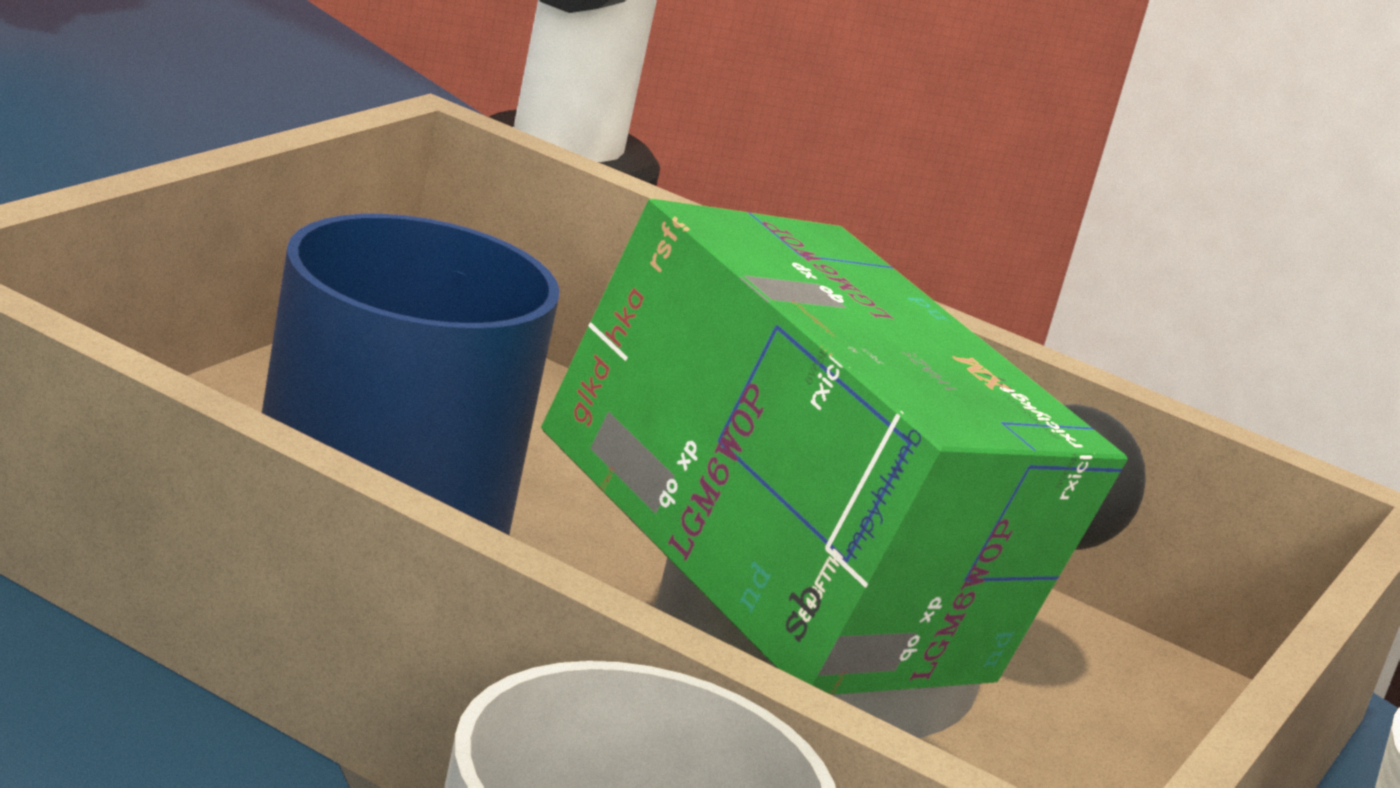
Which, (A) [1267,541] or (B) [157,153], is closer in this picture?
(A) [1267,541]

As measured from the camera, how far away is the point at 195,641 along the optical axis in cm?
60.2

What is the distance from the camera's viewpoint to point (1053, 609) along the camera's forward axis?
2.432ft

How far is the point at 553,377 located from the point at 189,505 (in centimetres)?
24.3

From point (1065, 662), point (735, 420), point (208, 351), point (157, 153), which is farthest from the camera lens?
point (157, 153)

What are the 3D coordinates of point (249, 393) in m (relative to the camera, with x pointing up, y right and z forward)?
(0.000, -0.146, 0.756)

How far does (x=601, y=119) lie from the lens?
929mm

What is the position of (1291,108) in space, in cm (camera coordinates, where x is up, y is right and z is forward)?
(32.3, 67.0, 263.6)

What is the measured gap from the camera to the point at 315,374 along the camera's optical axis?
63.0 cm

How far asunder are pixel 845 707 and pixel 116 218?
29.8 cm

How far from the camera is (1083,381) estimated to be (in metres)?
0.730

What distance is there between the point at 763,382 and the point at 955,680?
3.69 inches

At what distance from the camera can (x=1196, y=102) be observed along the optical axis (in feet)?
8.968

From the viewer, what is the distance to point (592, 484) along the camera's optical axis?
75.0 cm

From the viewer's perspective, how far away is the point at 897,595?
54.8 cm

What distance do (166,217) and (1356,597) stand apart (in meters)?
0.369

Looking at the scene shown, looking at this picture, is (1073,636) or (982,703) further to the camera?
(1073,636)
